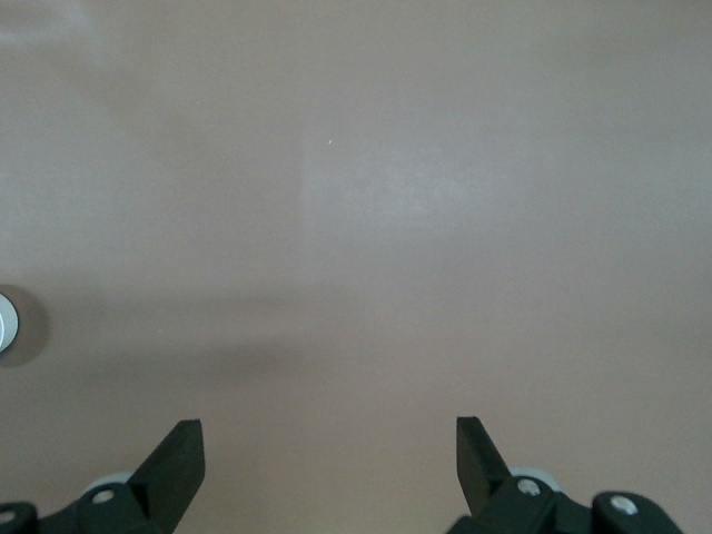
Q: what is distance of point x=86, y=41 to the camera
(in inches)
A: approx. 23.3 in
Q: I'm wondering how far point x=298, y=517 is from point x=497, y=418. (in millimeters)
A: approx. 344 mm
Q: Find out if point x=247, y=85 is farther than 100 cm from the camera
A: no
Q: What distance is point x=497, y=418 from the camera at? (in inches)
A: approx. 26.3 in
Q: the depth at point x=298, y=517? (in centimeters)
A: approx. 66.0 cm
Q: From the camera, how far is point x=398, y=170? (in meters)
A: approx. 0.629 m
